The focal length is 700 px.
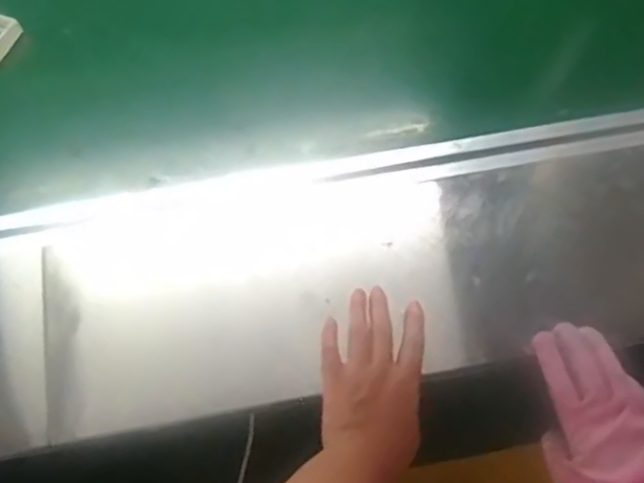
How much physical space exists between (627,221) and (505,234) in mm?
119

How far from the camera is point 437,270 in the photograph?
637 millimetres

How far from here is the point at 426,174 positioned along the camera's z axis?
0.68 meters

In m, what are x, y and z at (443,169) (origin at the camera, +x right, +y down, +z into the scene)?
(0.115, -0.069, 0.684)

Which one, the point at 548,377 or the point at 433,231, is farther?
the point at 433,231

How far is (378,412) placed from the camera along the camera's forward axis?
544 mm

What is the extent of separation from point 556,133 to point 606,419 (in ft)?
0.95

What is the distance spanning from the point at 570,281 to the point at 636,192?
121 millimetres

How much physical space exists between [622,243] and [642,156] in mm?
100

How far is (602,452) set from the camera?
54.2 centimetres

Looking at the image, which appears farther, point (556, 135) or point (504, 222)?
point (556, 135)

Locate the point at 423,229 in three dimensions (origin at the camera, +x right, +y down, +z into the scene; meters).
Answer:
(0.091, -0.011, 0.649)

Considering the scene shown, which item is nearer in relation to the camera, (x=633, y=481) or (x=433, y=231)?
(x=633, y=481)

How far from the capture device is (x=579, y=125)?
2.350 ft

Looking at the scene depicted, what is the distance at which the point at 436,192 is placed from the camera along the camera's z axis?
658mm

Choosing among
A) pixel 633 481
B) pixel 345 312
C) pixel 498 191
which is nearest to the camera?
pixel 633 481

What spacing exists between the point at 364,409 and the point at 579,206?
282mm

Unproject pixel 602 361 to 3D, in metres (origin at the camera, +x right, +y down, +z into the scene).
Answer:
(0.222, 0.095, 0.580)

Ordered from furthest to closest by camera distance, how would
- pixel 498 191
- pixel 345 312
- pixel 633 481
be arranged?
pixel 498 191, pixel 345 312, pixel 633 481

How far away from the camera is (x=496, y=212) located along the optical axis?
0.65m

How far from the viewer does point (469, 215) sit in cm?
64.6

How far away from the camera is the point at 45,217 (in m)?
0.65
